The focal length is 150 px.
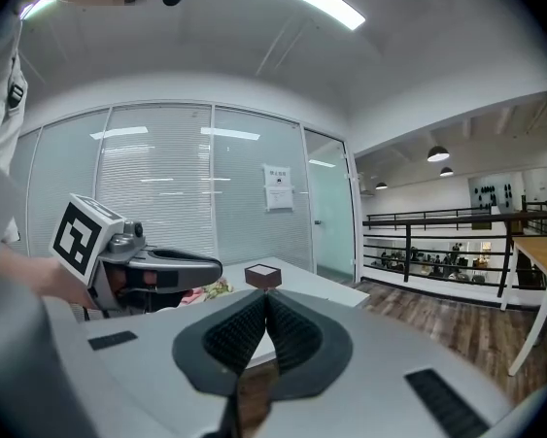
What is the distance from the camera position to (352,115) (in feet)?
6.94

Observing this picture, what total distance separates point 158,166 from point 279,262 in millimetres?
1359

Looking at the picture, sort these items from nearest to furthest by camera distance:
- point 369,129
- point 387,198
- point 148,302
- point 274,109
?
point 148,302 < point 274,109 < point 369,129 < point 387,198

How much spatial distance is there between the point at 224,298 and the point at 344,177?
2562 mm

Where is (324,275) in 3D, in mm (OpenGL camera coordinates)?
(999, -1106, -2724)

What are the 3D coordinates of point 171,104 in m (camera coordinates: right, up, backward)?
(-1.013, 1.162, -1.056)

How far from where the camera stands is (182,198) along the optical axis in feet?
3.66

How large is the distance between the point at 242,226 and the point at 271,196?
431mm

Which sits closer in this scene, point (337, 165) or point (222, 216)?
point (222, 216)

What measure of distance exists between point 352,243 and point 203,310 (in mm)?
2547

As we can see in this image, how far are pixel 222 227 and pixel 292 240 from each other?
0.77 meters

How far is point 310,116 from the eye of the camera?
1845mm

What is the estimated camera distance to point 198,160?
1.19m

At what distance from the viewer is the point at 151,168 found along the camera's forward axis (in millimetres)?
994

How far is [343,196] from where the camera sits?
228.8 centimetres

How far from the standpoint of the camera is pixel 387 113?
1596mm

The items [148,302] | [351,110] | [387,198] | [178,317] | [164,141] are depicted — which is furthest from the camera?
[387,198]

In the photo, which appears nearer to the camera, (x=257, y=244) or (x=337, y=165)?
(x=257, y=244)

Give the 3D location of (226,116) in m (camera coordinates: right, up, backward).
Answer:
(-0.481, 1.089, -1.314)

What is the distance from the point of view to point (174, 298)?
0.14 metres

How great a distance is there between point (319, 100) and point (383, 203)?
413.6cm

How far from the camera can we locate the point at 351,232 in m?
2.23

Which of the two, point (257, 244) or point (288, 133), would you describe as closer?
point (257, 244)
